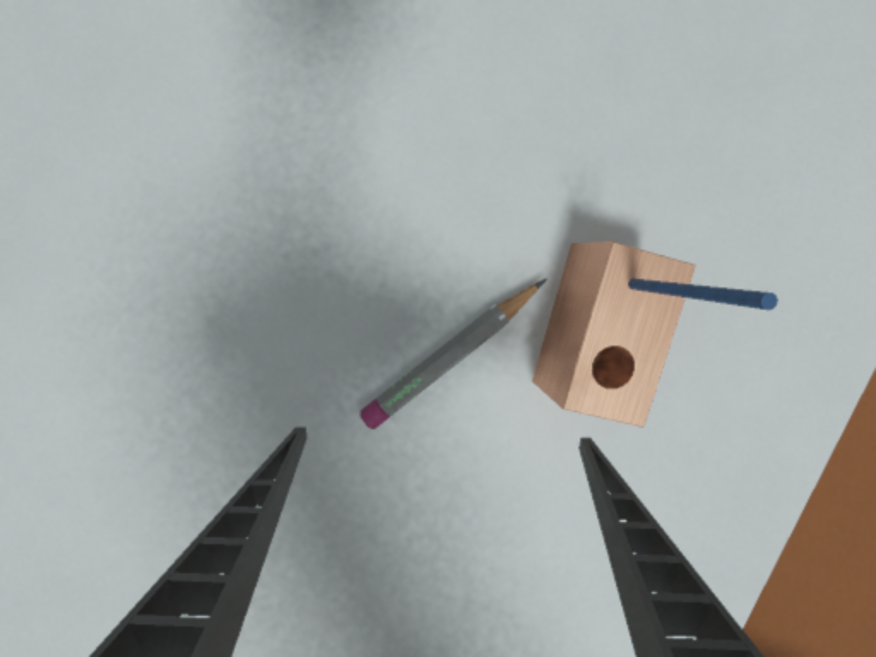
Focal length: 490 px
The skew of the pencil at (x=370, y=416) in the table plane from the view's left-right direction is 38°.
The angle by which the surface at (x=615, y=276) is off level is 0°.
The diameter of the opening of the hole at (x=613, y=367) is 0.017 meters.
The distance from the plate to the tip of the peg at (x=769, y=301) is 0.064 meters.
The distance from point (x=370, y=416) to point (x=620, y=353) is 0.104 meters.
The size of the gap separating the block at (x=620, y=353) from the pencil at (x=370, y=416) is 0.008 meters.
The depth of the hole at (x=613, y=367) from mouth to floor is 0.030 meters.
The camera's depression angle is 80°.
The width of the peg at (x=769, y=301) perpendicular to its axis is 0.004 meters.
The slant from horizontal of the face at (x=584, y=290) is 90°.
